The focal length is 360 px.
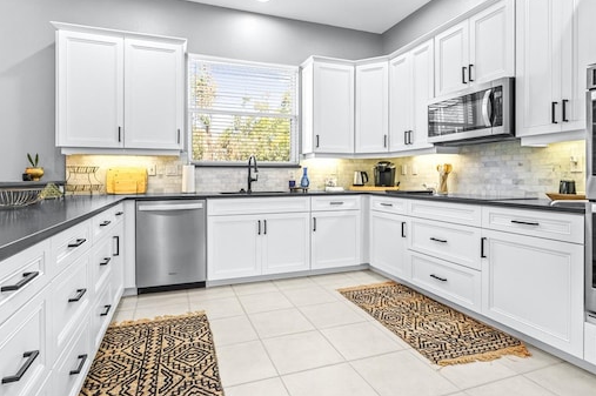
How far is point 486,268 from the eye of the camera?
2.63 m

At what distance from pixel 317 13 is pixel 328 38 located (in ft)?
1.33

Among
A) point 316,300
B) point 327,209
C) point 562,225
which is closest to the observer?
point 562,225

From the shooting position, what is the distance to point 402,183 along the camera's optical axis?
464cm

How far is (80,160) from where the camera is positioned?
3.64m

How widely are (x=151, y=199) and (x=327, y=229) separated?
1.84 metres

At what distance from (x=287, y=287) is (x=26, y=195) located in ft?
7.50

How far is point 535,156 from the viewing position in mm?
2989

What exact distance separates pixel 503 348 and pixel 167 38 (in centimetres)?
387

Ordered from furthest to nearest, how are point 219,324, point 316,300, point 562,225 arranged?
point 316,300 → point 219,324 → point 562,225

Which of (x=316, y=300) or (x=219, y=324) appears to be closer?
(x=219, y=324)

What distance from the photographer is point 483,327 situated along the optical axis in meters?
2.67

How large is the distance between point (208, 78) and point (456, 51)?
2639 millimetres

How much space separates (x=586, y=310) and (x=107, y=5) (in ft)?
15.6

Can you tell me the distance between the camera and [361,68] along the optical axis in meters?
4.35

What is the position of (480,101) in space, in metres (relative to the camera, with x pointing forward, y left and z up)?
(2.98, -1.50, 0.80)

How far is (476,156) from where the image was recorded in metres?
3.55

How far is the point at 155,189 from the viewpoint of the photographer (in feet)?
12.8

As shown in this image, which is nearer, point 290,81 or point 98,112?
point 98,112

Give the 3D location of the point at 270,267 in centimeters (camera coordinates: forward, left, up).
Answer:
(374, 28, -71)

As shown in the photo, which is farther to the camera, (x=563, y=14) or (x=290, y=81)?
(x=290, y=81)

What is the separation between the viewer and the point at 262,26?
14.2 ft

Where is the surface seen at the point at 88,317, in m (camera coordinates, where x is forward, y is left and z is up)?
(1.88, 1.10, -0.63)
